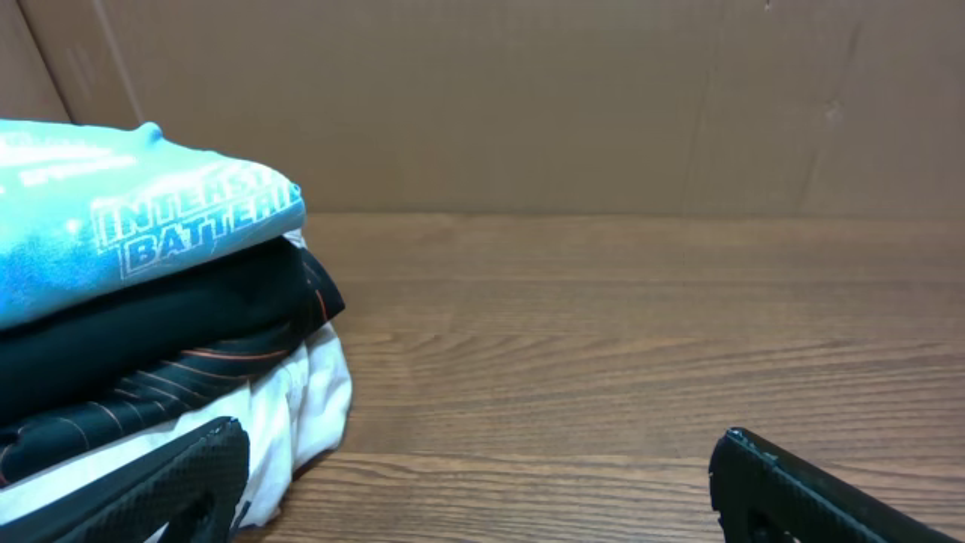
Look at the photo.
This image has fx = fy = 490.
remaining stroke from the fingertips to the black garment located at 213,302 (mm): 151
the black garment located at 213,302 L/R of the jaws: left
